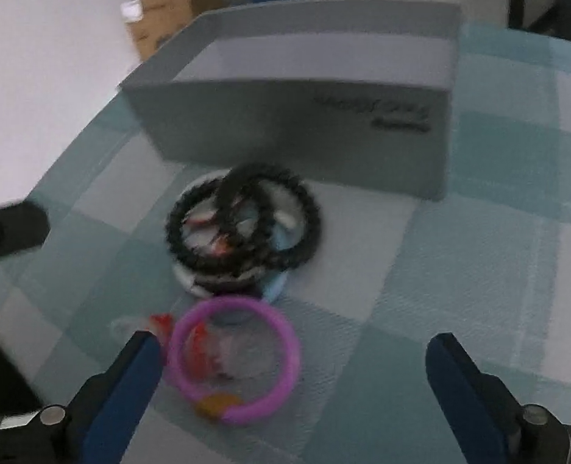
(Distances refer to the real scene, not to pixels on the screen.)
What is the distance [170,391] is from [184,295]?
1.85 inches

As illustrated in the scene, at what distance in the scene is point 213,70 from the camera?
26.3 centimetres

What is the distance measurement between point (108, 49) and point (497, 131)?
112.3 cm

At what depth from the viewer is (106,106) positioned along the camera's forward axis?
31.8 centimetres

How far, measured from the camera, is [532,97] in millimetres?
193

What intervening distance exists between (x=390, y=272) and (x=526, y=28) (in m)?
1.069

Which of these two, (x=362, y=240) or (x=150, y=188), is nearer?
(x=362, y=240)

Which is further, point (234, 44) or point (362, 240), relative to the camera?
point (234, 44)

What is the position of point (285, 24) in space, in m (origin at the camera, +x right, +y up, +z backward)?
(-0.001, 0.138, -0.223)

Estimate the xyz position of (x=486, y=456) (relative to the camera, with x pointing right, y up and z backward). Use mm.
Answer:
(43, -49, -62)

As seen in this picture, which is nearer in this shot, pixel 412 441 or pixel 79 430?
pixel 79 430

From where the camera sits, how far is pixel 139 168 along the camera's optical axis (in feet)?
0.801

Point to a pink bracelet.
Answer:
(231, 302)

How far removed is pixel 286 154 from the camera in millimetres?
186

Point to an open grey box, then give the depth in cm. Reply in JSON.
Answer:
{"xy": [305, 116], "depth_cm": 16.0}

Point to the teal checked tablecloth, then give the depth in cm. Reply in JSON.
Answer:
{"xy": [469, 268], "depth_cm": 14.3}

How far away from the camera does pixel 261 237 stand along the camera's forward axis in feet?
0.513

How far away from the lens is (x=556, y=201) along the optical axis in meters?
0.148

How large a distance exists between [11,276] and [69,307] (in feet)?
0.261

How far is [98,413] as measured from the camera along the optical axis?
6.8 centimetres
